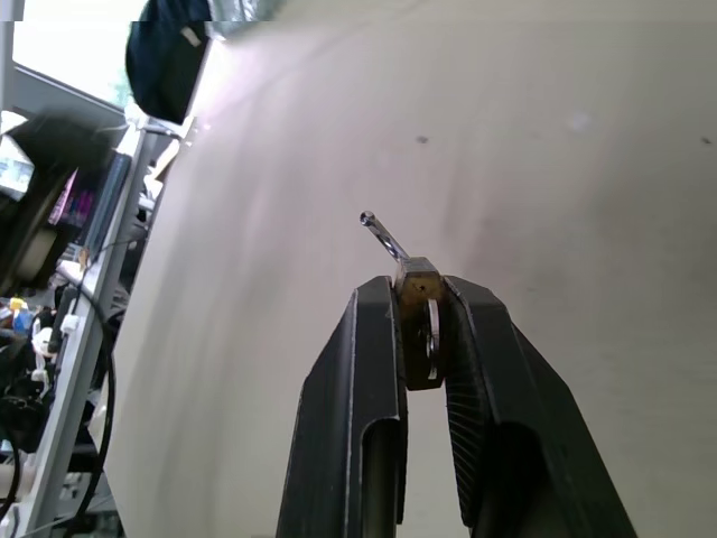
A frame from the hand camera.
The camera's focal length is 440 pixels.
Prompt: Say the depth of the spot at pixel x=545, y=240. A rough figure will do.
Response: 12 cm

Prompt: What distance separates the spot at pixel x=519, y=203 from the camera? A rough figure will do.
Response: 13 cm

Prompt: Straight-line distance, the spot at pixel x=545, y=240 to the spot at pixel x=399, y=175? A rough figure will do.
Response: 7 cm

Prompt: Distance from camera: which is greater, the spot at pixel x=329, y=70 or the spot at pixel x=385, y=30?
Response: the spot at pixel x=329, y=70

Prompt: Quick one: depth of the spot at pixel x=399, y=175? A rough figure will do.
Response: 18 cm

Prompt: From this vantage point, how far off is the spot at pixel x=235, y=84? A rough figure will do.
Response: 40 cm

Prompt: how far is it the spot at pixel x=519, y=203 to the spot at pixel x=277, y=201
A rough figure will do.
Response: 17 cm

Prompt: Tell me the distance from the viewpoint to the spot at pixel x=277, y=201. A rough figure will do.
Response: 27 cm

